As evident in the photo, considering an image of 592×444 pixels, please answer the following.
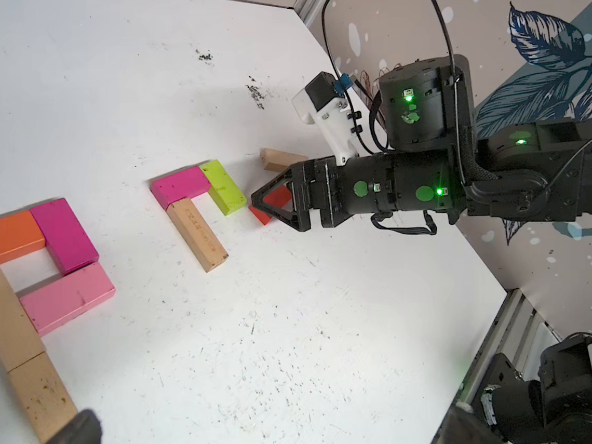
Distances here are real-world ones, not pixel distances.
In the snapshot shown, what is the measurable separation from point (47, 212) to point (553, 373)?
536mm

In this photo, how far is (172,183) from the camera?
1.186ft

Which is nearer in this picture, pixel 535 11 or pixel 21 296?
pixel 21 296

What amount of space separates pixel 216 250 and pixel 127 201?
0.328ft

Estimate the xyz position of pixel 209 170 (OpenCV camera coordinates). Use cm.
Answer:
(-10.2, -5.5, 39.9)

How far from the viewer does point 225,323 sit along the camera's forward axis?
1.097 ft

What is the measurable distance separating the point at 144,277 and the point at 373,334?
276mm

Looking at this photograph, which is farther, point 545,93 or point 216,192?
point 545,93

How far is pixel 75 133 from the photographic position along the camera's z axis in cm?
34.2

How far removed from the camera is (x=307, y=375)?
0.357m

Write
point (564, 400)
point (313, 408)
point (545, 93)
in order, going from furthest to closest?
point (545, 93) > point (564, 400) > point (313, 408)

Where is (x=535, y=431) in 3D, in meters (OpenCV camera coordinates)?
(0.270, 0.224, 0.420)

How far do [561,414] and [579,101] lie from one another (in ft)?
1.391

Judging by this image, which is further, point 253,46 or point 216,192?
point 253,46

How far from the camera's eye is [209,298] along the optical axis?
33.7 centimetres

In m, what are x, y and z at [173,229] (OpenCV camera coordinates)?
(-0.128, 0.008, 0.352)

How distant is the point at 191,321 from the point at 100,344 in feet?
0.255

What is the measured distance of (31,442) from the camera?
21.6 centimetres

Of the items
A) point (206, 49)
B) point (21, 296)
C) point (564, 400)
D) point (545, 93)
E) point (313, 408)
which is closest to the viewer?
point (21, 296)

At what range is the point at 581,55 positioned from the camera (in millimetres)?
545

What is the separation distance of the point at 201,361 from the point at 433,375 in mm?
308

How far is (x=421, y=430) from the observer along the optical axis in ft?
1.326

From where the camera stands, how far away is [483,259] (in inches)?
29.05
